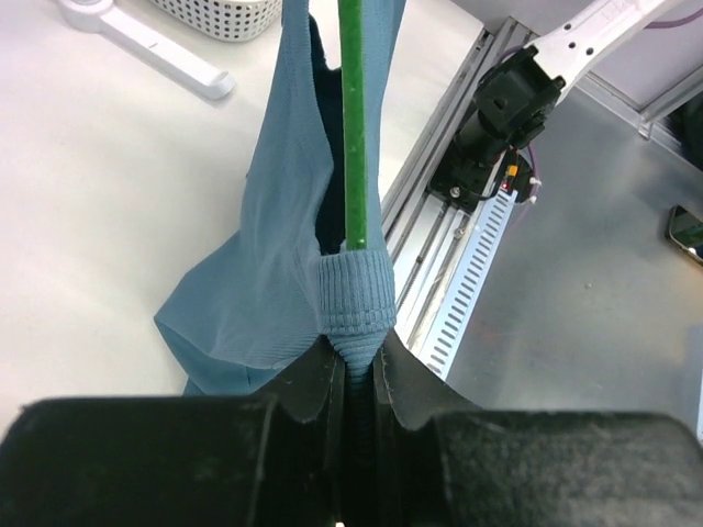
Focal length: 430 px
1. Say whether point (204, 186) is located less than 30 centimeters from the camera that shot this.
No.
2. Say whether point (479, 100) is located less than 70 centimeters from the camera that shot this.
Yes.
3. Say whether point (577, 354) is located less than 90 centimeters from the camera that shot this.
Yes.
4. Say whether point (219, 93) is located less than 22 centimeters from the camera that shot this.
No.
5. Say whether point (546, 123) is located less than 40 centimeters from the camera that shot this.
No.
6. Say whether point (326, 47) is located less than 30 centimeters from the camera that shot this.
No.
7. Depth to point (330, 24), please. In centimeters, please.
59.6 centimeters.
